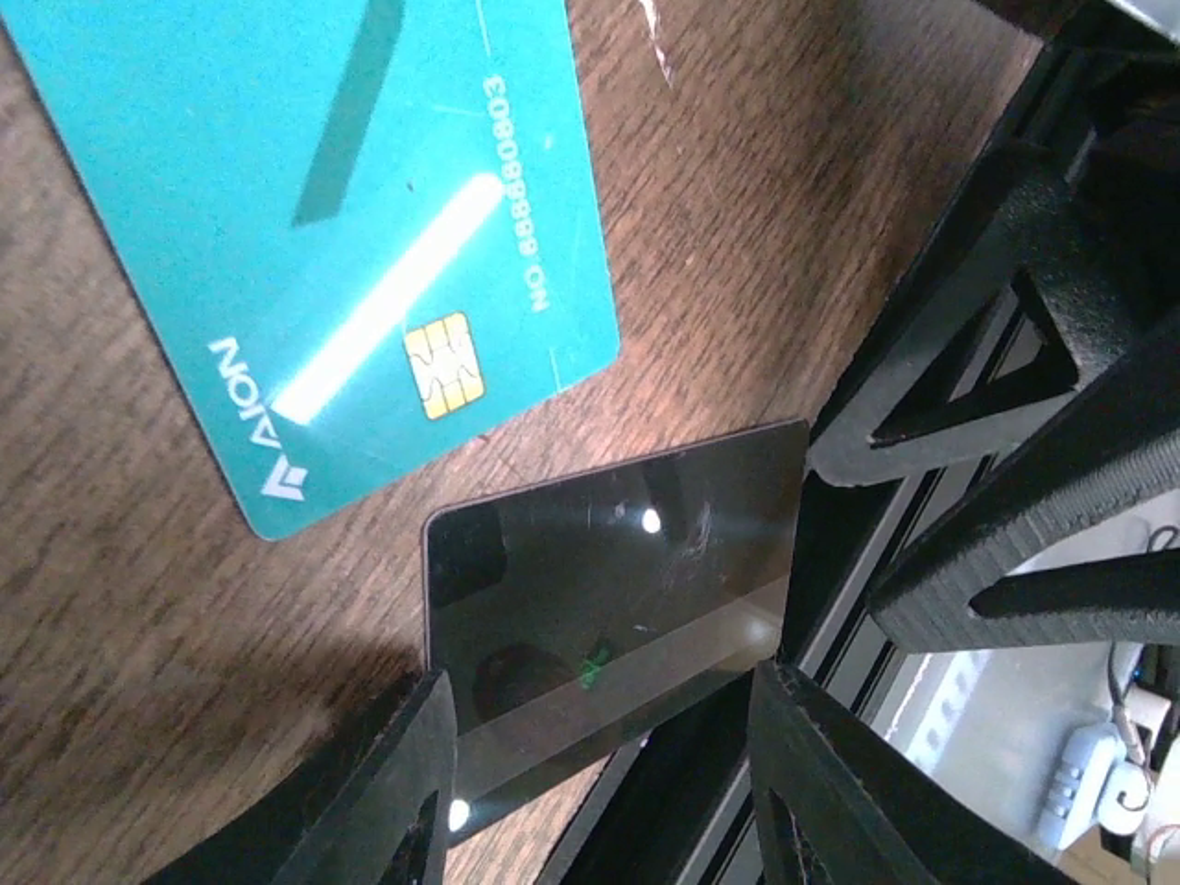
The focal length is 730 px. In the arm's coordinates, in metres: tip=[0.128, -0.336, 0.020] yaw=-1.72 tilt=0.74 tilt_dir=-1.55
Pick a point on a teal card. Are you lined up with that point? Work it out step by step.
Teal card: at (342, 188)
Where the gripper would land if lowered straight down: (526, 657)
Offset right in the picture ≈ -0.021 m
Offset up in the picture ≈ 0.065 m
Picture right, in the arm's axes = (cos(yaw), sin(yaw)) = (cos(-1.72), sin(-1.72)) = (-0.149, -0.989)
Picture up, in the arm's axes = (-sin(yaw), cos(yaw)) = (0.989, -0.149)
Move = offset right × picture right + offset up × picture up = -0.021 × (-0.149, -0.989) + 0.065 × (0.989, -0.149) = (0.067, 0.011) m
New position = tip + move = (0.128, -0.336) + (0.067, 0.011) = (0.195, -0.325) m
Distance to move = √(0.067² + 0.011²) = 0.068 m
Lined up (within 0.02 m)? 0.068 ≥ 0.02, so no
